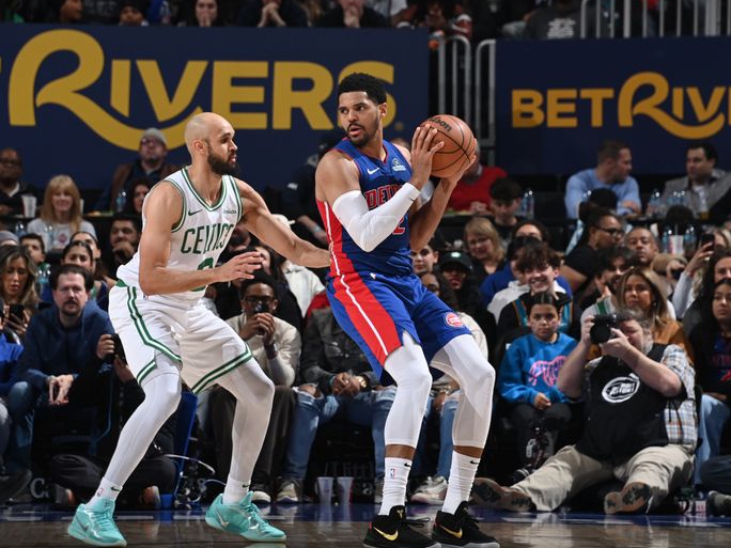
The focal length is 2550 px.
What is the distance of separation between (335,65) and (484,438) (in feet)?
40.2

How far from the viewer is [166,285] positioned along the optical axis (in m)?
11.2

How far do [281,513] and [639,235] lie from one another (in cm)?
553

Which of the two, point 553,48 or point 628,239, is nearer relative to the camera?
point 628,239

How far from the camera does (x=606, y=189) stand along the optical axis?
21546 millimetres

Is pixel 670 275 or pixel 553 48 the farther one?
pixel 553 48

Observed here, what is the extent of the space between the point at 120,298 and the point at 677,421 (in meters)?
4.56

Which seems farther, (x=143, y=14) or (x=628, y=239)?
(x=143, y=14)

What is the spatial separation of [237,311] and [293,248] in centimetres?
573

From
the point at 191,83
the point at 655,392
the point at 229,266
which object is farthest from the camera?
the point at 191,83

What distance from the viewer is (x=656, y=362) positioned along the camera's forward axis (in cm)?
1518

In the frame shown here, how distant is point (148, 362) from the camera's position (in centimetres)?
1125

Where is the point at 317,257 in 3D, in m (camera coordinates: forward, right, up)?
(11.89, -0.22, 0.07)

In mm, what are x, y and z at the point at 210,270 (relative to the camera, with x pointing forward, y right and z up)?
(11053, -673, 14)

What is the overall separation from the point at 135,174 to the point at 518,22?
20.2 feet

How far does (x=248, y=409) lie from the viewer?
11790mm

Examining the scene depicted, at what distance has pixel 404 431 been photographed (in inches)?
428

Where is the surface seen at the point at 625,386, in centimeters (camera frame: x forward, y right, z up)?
(1535, 156, -67)

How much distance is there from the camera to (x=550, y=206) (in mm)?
23305

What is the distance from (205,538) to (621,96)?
12.7 m

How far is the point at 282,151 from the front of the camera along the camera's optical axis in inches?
920

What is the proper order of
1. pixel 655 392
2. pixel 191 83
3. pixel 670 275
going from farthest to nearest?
pixel 191 83 > pixel 670 275 > pixel 655 392

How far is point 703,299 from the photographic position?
54.5 feet
